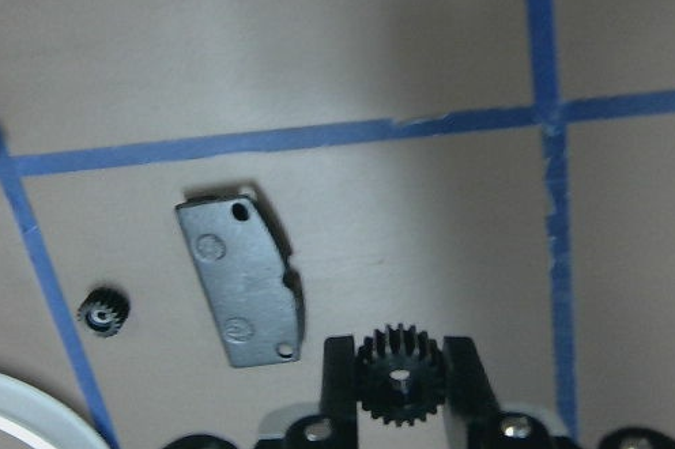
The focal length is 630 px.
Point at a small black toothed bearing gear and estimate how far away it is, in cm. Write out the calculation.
Position in the image: (105, 309)
Opposite edges: (90, 330), (119, 292)
Size in the image = sqrt((119 - 90)^2 + (330 - 292)^2) = 48 px
Real size ≈ 2.3 cm
Distance = focal length * real size / size in the image = 630 * 2.3 / 48 = 30.2 cm
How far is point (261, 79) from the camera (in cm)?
26.0
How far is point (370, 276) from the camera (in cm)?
29.1
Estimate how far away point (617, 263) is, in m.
0.278
